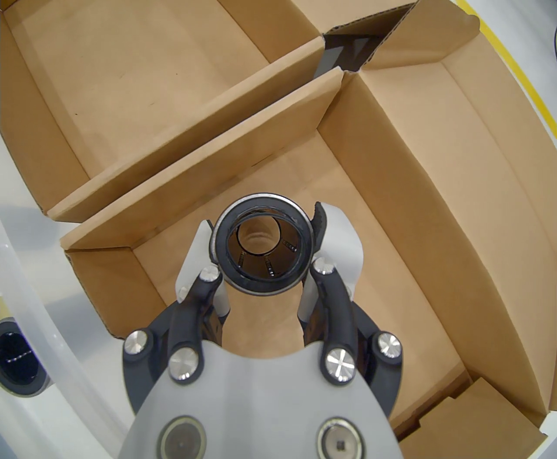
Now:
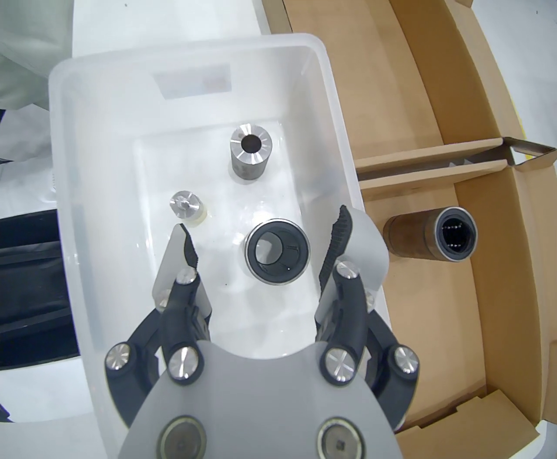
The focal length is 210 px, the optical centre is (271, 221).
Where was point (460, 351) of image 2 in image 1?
[406, 345]
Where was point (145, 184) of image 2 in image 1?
out of view
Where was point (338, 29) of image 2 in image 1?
[99, 10]
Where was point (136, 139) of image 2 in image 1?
out of view
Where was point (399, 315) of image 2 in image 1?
[292, 334]
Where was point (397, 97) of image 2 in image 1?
[197, 50]
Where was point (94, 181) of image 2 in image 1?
out of view
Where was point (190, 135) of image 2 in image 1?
out of view
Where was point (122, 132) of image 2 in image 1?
out of view
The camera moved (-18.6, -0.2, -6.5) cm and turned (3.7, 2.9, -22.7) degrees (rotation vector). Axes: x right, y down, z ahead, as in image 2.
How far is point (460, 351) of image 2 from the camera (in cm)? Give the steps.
Same point in image 1: (406, 345)
Lens distortion: too large to triangulate
Depth ~ 24.8 cm
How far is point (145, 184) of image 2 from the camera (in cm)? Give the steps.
Same point in image 1: out of view, so can't triangulate
Depth ~ 22.1 cm
